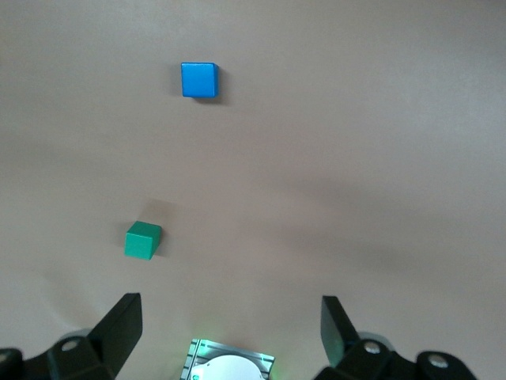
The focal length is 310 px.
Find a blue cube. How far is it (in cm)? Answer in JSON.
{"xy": [199, 80], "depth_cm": 46.2}
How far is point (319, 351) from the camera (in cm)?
70.0
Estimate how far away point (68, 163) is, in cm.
55.4
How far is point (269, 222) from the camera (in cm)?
59.2
